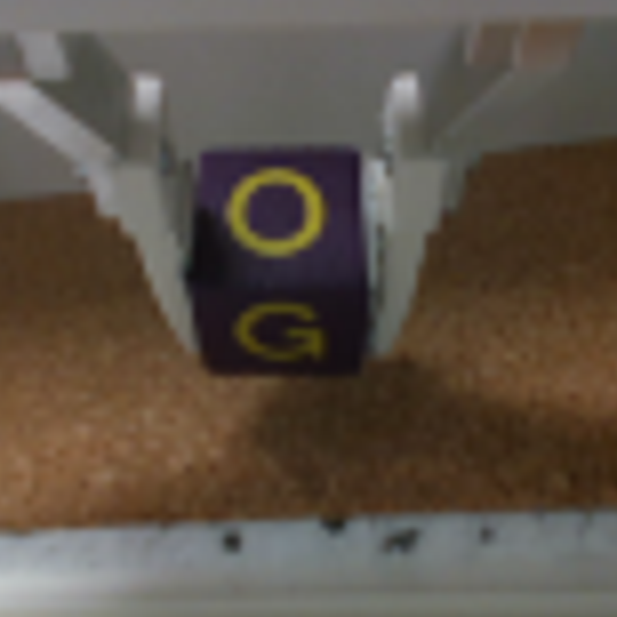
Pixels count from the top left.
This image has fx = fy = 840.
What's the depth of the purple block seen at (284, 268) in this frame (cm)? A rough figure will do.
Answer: 17
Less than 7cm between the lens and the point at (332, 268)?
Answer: no
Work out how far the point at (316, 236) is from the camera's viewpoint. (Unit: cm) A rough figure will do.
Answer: 18
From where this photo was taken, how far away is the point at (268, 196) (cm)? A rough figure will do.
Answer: 18
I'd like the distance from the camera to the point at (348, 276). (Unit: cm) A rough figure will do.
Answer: 17
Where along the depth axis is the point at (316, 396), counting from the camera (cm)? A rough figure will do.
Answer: 20
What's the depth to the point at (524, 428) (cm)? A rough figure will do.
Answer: 18
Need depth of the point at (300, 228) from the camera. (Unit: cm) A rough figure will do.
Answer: 18
